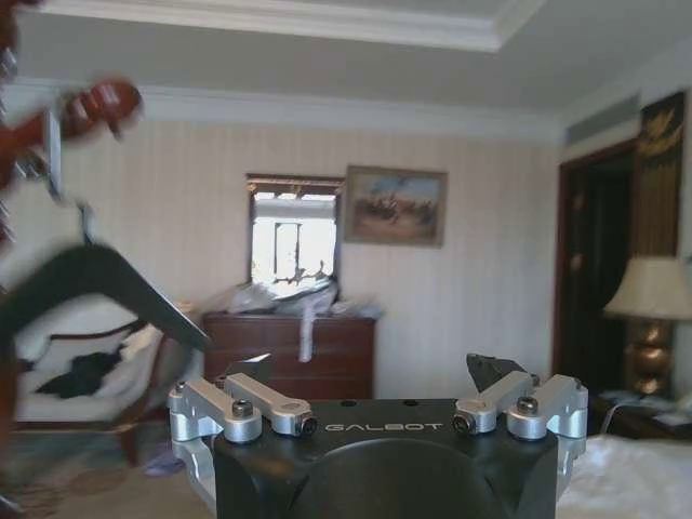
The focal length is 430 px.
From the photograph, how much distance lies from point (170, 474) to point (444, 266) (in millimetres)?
2425

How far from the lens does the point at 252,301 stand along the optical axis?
291.6 centimetres

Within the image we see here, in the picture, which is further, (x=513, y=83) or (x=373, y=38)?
(x=513, y=83)

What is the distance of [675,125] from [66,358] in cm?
417.1

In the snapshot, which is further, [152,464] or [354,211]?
[354,211]

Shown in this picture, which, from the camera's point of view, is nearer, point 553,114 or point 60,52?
point 60,52

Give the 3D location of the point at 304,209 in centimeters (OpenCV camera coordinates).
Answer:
(-33.9, -43.5, 332.2)

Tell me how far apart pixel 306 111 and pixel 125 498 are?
2810 mm

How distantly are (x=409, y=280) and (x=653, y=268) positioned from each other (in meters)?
1.683

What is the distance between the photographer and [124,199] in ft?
10.589

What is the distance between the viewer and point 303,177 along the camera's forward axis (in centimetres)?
330.1

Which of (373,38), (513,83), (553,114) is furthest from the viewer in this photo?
(553,114)

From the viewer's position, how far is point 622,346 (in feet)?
10.767

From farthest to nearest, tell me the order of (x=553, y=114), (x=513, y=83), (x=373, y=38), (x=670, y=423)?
(x=553, y=114)
(x=513, y=83)
(x=373, y=38)
(x=670, y=423)

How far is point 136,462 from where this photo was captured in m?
2.565

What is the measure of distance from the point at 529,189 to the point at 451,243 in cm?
80.7

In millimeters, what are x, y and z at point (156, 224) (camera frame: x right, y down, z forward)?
(-1471, -313, 3255)

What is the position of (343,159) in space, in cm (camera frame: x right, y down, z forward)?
(-3.7, -84.0, 338.7)

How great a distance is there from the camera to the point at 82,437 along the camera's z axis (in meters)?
2.851

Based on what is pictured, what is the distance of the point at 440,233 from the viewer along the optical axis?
3476mm

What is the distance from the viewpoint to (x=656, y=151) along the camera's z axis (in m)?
2.526

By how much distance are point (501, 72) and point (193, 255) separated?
255.6 centimetres

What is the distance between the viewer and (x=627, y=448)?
1.438m
